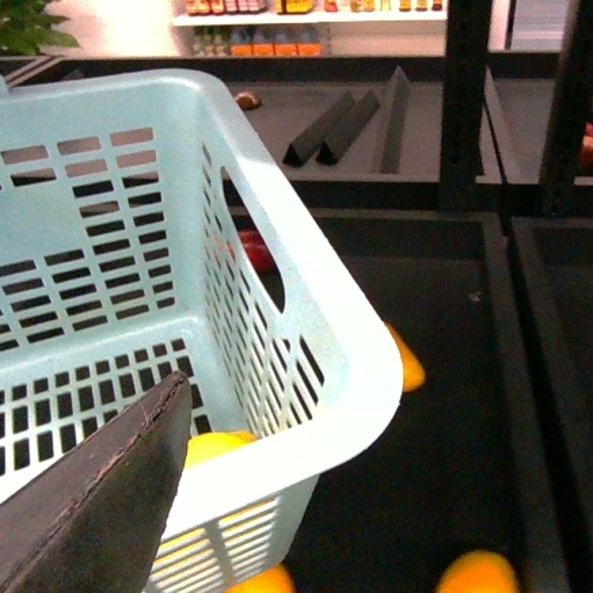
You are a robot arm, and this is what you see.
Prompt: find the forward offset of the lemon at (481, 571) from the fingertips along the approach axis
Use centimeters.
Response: Still 15.8 centimeters.

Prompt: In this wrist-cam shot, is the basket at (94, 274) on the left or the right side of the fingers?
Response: left

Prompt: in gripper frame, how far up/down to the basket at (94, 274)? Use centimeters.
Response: It's 12.0 centimeters down.

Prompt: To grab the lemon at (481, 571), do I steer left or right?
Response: Right.

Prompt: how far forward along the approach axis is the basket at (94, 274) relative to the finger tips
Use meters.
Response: 0.250 meters more.

